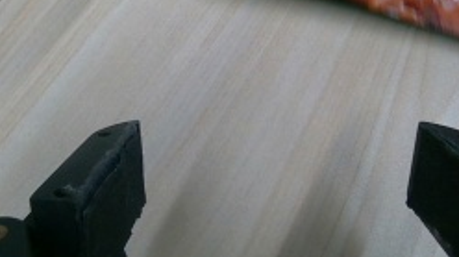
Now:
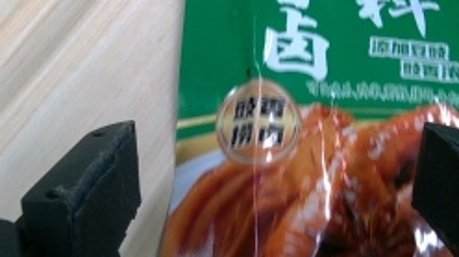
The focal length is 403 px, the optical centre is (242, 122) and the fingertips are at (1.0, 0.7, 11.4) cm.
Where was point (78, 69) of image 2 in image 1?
[123, 3]
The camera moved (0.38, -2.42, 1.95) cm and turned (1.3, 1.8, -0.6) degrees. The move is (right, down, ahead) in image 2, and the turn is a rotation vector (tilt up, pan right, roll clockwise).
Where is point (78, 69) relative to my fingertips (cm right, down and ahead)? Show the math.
Same point in image 1: (123, 3)
Lens distortion: small
Without the rotation = (123, 3) rotated by (-1.3, -1.8, 0.6) degrees = (111, 10)
Disparity in y = 10 - 69 = -59 px
Pixels from centre = 10 - 122 = -112 px
Depth = (focal length * move down - pixels from centre * move ahead) / disparity = (403 * (-2.42) - (-112) * 1.95) / (-59) = (-975.26 - (-218.4)) / (-59) = -756.86 / (-59) = 12.8 cm
Right of the camera = (x - centre x) * depth / focal length = (78 - 242) * 12.8 / 403 = -5.2 cm
Down from the camera = (y - centre y) * depth / focal length = (69 - 122) * 12.8 / 403 = -1.7 cm
From the fingertips = (right, down, depth) - fingertips = (-5.2, -1.7, 12.8) - (1.0, 0.7, 11.4) = (-6.2, -2.4, 1.4) cm
Between the fingers? no
